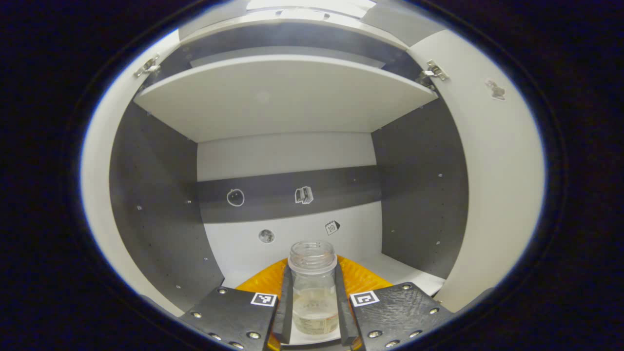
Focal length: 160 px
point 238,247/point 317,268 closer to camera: Point 317,268
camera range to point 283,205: 14.8 inches
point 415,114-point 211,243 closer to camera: Point 415,114
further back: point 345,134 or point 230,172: Point 345,134
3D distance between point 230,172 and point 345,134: 13.5 inches
